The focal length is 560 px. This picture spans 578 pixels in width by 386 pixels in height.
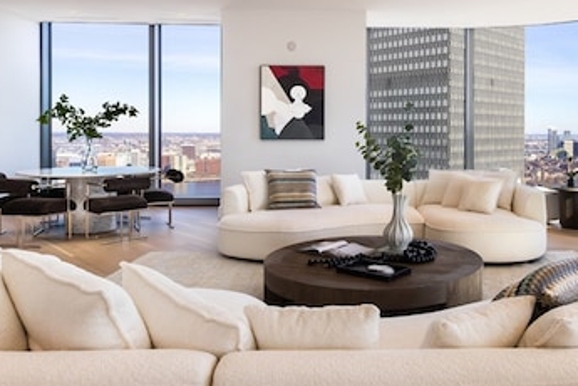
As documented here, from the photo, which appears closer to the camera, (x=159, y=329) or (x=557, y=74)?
(x=159, y=329)

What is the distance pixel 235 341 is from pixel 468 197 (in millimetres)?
4280

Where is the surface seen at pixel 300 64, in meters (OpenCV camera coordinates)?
(0.17, -1.63, 7.14)

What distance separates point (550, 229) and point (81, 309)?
645cm

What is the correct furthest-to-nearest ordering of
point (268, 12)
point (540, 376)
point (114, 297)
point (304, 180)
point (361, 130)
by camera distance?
point (268, 12) > point (304, 180) > point (361, 130) > point (114, 297) > point (540, 376)

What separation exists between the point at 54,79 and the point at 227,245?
540cm

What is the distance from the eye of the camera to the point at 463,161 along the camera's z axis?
8233 mm

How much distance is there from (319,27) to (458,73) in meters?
2.42

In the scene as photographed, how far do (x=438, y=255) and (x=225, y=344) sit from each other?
8.78 feet

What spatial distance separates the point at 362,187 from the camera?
19.8 feet

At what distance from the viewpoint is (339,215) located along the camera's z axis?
5.37m

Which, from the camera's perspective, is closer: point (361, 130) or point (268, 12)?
point (361, 130)

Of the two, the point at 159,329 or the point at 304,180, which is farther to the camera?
the point at 304,180

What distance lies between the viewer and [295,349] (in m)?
1.49

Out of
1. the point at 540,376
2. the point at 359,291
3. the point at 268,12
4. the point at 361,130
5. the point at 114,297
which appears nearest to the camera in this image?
the point at 540,376

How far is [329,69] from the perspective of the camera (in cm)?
711

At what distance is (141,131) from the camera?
9.27 metres

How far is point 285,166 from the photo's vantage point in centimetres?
732

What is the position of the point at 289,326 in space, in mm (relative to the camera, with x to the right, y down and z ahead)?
(7, 353, 1534)

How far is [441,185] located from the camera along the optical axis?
228 inches

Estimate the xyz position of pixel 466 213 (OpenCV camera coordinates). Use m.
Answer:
(1.70, 0.20, 5.18)

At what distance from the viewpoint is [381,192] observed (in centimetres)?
603

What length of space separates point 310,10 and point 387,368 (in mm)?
6316
